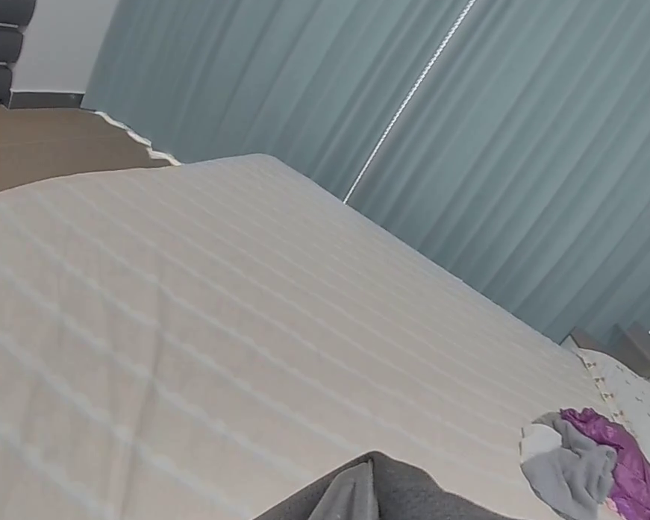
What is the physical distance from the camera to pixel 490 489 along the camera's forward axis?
1.703ft

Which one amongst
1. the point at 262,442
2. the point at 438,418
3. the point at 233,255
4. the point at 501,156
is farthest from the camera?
the point at 501,156

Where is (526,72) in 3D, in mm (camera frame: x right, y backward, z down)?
(822, -1401, -804)

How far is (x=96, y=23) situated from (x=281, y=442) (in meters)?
2.295

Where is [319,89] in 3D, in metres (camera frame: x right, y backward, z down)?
(-0.036, -1.663, -0.758)

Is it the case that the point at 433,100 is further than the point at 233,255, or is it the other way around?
the point at 433,100

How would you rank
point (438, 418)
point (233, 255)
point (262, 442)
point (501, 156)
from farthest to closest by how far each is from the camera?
point (501, 156) → point (233, 255) → point (438, 418) → point (262, 442)

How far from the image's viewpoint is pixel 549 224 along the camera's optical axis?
1.560 meters

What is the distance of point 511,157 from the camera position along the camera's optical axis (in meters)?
1.525

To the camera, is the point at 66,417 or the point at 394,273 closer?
the point at 66,417

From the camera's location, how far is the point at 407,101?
1.579 m

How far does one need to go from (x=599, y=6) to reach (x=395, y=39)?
2.974 feet

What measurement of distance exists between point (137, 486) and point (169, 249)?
0.418 metres

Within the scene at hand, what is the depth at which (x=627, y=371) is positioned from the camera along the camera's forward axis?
1.237 m

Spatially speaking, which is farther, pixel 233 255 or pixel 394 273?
pixel 394 273

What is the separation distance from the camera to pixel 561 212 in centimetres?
152.9

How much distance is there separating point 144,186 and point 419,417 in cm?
70.9

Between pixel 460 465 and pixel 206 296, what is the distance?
48.3 centimetres

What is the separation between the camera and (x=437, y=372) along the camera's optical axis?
0.749 metres

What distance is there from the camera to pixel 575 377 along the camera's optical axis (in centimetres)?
116.2

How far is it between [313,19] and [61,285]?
1582 millimetres

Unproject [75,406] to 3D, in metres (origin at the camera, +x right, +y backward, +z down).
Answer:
(-0.255, -0.345, 0.143)

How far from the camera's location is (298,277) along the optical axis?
79.9 cm
